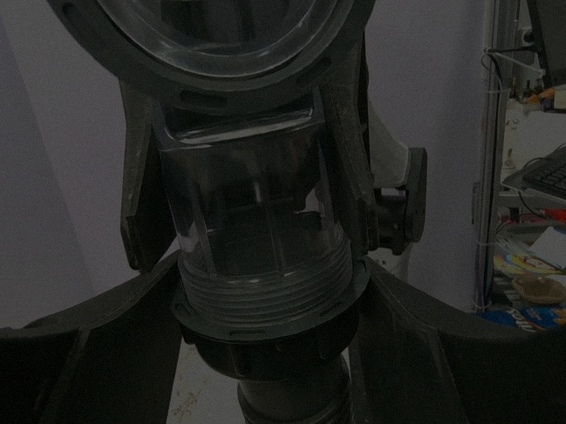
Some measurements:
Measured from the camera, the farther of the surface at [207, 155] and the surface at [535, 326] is the surface at [535, 326].
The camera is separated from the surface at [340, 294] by 10.7 centimeters.
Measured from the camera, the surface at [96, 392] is 7.5 centimeters away.
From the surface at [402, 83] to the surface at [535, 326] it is 59.1 centimeters.
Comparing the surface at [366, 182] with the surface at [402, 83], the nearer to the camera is the surface at [366, 182].
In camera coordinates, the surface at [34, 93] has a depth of 80.7 centimeters.
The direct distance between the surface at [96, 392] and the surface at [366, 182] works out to 8.0 centimeters.
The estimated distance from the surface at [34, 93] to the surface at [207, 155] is 95.9 centimeters.
